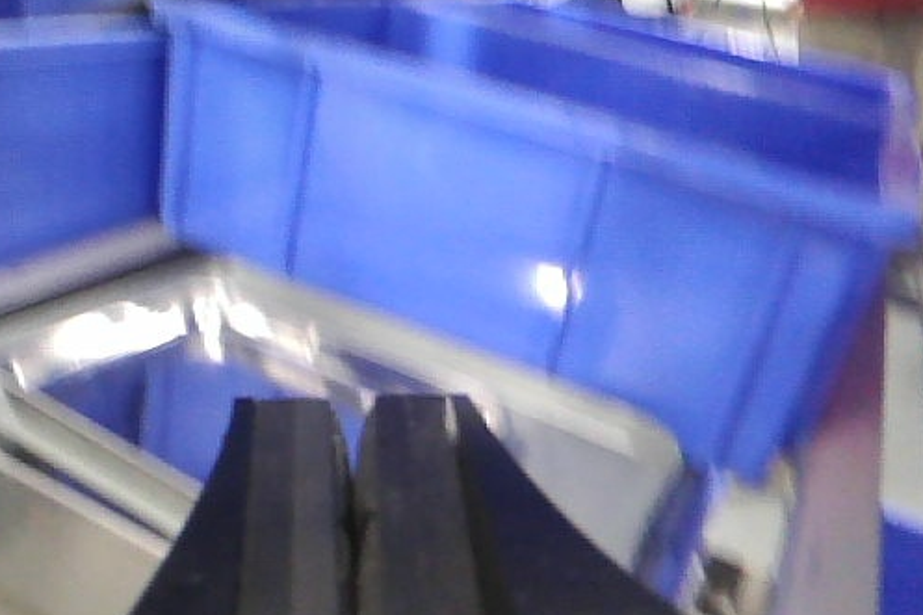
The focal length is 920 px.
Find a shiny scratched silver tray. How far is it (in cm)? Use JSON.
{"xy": [184, 337], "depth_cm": 57.0}
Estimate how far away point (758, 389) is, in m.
0.491
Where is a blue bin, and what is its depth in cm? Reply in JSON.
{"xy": [667, 229], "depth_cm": 48.8}
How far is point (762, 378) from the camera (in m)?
0.489
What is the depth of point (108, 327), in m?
0.567
